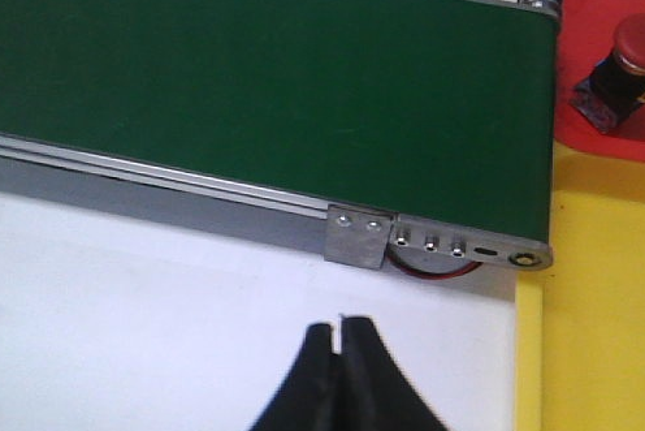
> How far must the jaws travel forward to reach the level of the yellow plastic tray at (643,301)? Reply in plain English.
The approach depth from the fingertips to the yellow plastic tray at (643,301) is about 9.2in.
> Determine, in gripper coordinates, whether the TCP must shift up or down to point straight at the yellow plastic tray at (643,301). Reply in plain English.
To aim directly at the yellow plastic tray at (643,301), the end effector must shift, in its own frame, down.
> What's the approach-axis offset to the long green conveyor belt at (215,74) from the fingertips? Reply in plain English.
The approach depth from the fingertips to the long green conveyor belt at (215,74) is about 9.9in.
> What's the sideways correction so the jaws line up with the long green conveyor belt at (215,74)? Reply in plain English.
Lining my fingers up with the long green conveyor belt at (215,74) takes a sideways move of 2.7in to the left.
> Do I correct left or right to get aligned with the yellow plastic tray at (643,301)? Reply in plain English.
For alignment with the yellow plastic tray at (643,301), the direction of travel is right.
